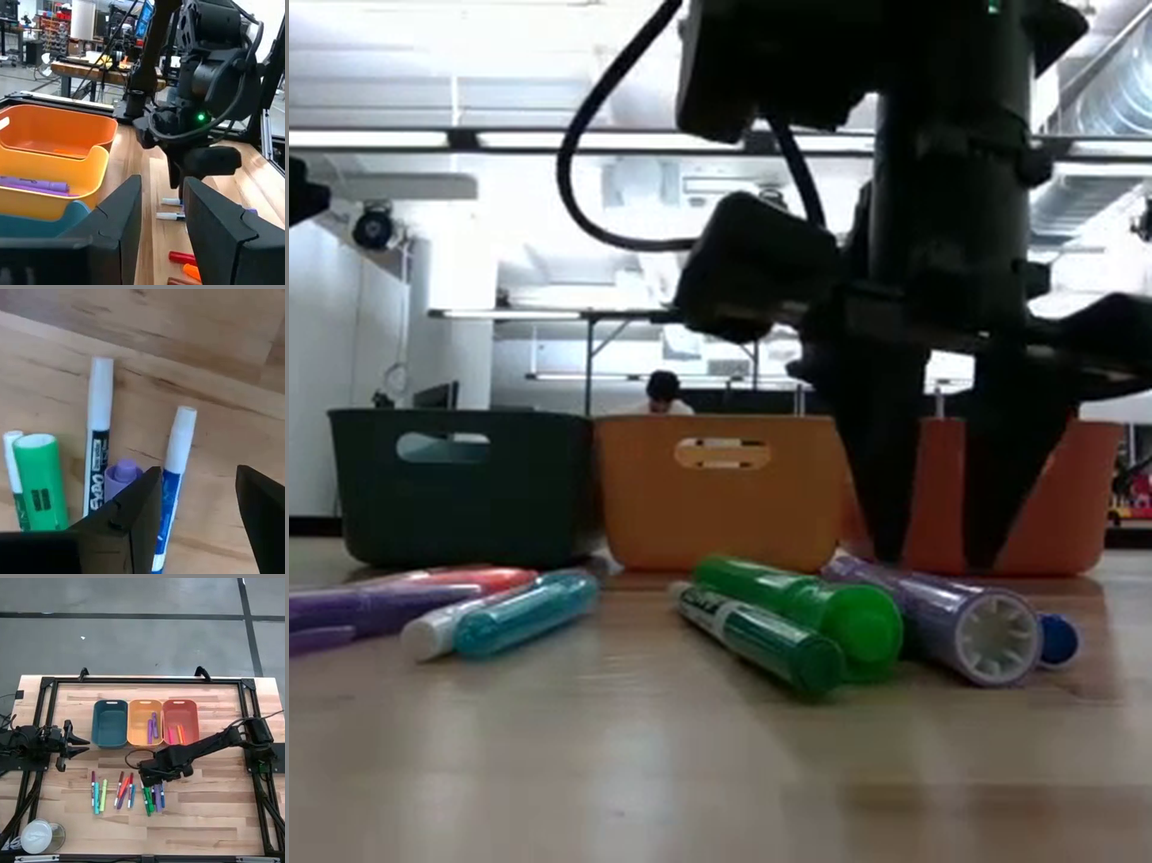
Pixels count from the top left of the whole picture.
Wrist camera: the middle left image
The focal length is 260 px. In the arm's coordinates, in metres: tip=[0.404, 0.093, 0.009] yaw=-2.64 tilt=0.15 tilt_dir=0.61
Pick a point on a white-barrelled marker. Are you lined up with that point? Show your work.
White-barrelled marker: pixel (97, 431)
Where the gripper would land: (201, 460)
Error right in the picture ≈ -0.046 m
Error up in the picture ≈ 0.016 m
Picture right, in the arm's axes = (cos(yaw), sin(yaw)) = (cos(-2.64), sin(-2.64)) = (-0.877, -0.481)
Picture up, in the arm's axes = (-sin(yaw), cos(yaw)) = (0.481, -0.877)
Move = error right × picture right + error up × picture up = -0.046 × (-0.877, -0.481) + 0.016 × (0.481, -0.877) = (0.048, 0.008) m
Target = tip + move = (0.404, 0.093) + (0.048, 0.008) = (0.452, 0.101) m
Distance to move = √(0.048² + 0.008²) = 0.049 m
Lined up (within 0.02 m)? 0.049 ≥ 0.02, so no
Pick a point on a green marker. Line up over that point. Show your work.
Green marker: pixel (39, 479)
Where the gripper would land: (201, 460)
Error right in the picture ≈ -0.073 m
Error up in the picture ≈ -0.007 m
Picture right, in the arm's axes = (cos(yaw), sin(yaw)) = (cos(-2.64), sin(-2.64)) = (-0.877, -0.481)
Picture up, in the arm's axes = (-sin(yaw), cos(yaw)) = (0.481, -0.877)
Move = error right × picture right + error up × picture up = -0.073 × (-0.877, -0.481) + (-0.007) × (0.481, -0.877) = (0.061, 0.041) m
Target = tip + move = (0.404, 0.093) + (0.061, 0.041) = (0.465, 0.134) m
Distance to move = √(0.061² + 0.041²) = 0.073 m
Lined up to begin with (within 0.02 m)? 0.073 ≥ 0.02, so no
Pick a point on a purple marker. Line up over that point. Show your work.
Purple marker: pixel (120, 479)
Where the gripper would land: (201, 460)
Error right in the picture ≈ -0.037 m
Error up in the picture ≈ -0.008 m
Picture right, in the arm's axes = (cos(yaw), sin(yaw)) = (cos(-2.64), sin(-2.64)) = (-0.877, -0.481)
Picture up, in the arm's axes = (-sin(yaw), cos(yaw)) = (0.481, -0.877)
Move = error right × picture right + error up × picture up = -0.037 × (-0.877, -0.481) + (-0.008) × (0.481, -0.877) = (0.029, 0.025) m
Target = tip + move = (0.404, 0.093) + (0.029, 0.025) = (0.433, 0.118) m
Distance to move = √(0.029² + 0.025²) = 0.038 m
Lined up to begin with (within 0.02 m)? 0.038 ≥ 0.02, so no
